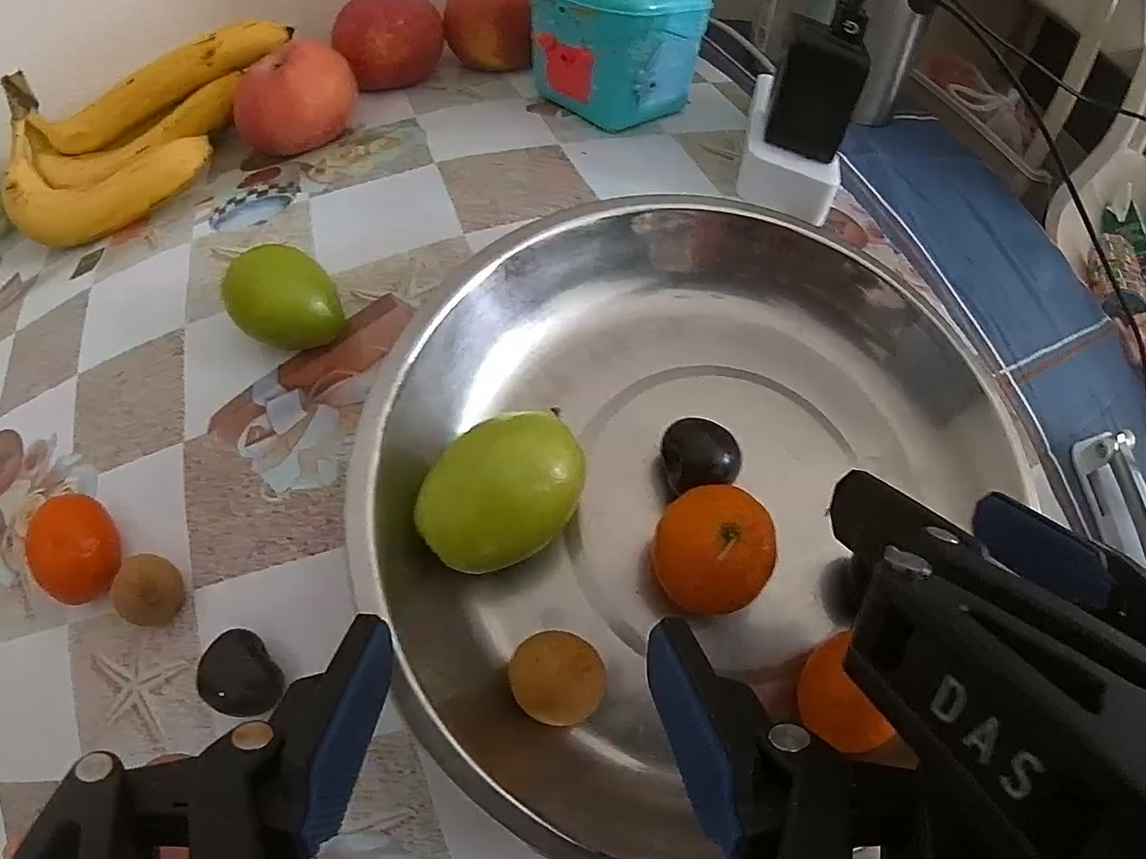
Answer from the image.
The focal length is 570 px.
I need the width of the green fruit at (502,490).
about 50 mm

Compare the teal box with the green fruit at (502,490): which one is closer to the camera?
the green fruit

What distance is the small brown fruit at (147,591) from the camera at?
about 157 mm

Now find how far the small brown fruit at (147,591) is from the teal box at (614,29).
about 312 mm

